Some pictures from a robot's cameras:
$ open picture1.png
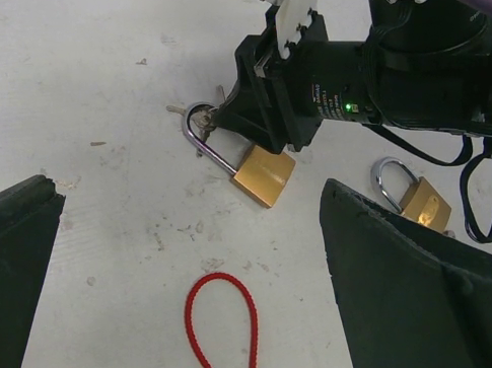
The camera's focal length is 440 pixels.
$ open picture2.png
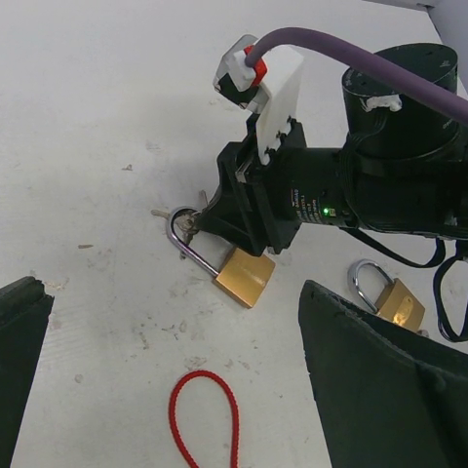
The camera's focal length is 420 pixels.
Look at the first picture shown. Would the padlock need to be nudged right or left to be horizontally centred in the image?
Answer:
Left.
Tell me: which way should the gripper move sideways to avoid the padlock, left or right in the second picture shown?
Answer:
Left.
